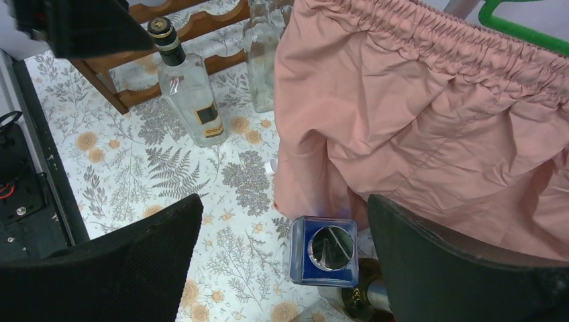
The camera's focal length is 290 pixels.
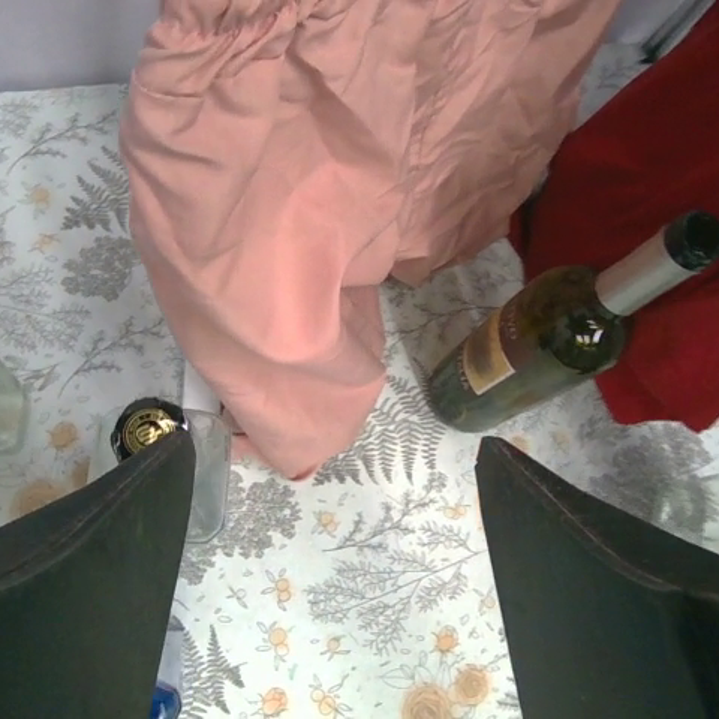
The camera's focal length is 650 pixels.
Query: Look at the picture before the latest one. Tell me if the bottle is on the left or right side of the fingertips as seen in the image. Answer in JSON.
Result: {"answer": "left"}
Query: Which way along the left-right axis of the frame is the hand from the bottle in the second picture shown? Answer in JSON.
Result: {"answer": "left"}
